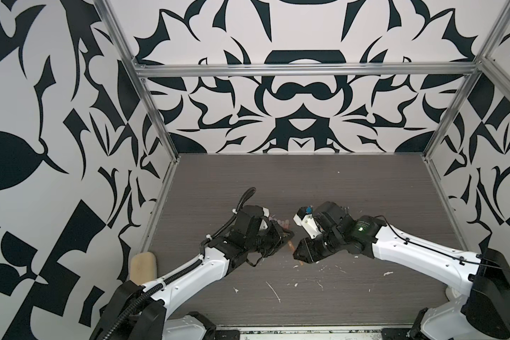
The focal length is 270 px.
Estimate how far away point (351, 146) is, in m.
1.250
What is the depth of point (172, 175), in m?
1.206
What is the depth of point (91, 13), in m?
0.791
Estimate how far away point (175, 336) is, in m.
0.542
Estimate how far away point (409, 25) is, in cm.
85.8
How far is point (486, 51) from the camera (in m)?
0.890
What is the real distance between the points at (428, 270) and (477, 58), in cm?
82.1
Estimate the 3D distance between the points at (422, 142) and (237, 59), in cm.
87.5
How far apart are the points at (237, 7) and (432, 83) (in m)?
0.749
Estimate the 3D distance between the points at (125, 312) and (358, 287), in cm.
64.8
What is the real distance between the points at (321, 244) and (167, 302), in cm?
36.4
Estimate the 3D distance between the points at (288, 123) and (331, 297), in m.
0.697
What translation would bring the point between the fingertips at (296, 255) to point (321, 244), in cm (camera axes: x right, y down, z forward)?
6.0, -5.7, -10.1
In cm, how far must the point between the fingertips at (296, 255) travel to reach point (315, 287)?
16.4
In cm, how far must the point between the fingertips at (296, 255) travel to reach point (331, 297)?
19.6
